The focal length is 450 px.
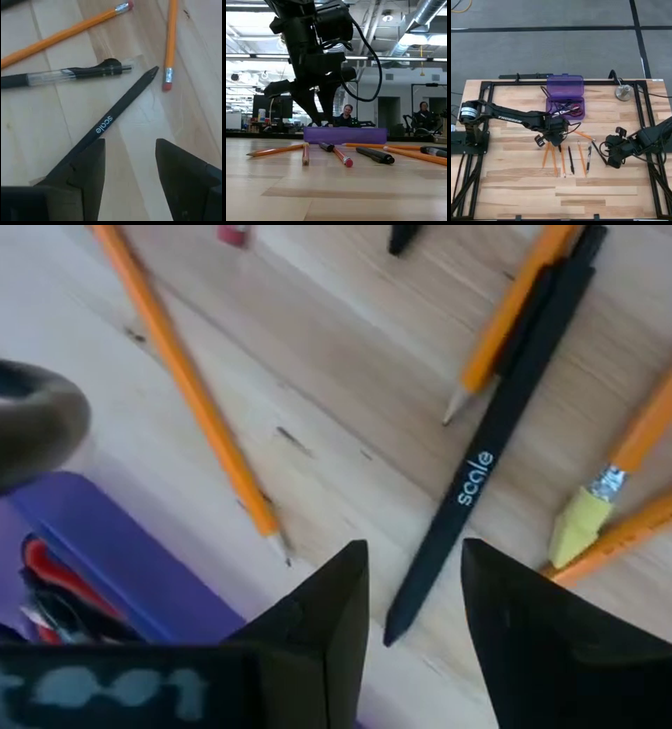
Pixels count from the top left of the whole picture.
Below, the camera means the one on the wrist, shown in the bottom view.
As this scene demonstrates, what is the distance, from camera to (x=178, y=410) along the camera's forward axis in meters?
0.19

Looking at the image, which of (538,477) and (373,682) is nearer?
(538,477)

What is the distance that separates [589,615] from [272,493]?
13.0 cm

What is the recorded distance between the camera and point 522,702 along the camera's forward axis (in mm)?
71

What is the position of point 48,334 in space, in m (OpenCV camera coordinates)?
(-0.123, -0.061, 0.206)

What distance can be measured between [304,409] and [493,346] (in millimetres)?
68

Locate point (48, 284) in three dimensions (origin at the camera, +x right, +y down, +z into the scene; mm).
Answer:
(-118, -80, 199)

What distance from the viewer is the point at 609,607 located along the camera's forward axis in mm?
134

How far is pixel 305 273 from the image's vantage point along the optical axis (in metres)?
0.15

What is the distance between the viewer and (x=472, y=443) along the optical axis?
0.444 ft

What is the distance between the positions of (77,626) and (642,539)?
232 millimetres

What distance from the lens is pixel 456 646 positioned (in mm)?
162

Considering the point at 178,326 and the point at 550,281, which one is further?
the point at 178,326

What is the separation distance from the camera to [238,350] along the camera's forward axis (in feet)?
0.55

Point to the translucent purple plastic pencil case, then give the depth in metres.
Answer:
(138,562), 0.187 metres

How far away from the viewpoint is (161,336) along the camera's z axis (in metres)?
0.17

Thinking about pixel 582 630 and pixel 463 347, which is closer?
pixel 582 630

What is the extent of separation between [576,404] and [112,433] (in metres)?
0.18
